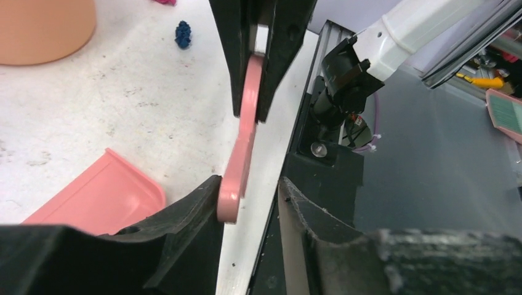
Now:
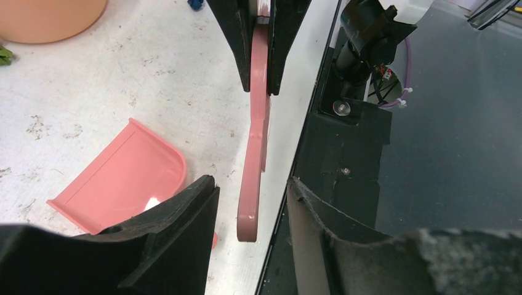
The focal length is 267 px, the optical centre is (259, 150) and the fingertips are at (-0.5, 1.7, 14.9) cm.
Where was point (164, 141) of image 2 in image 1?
[141, 174]
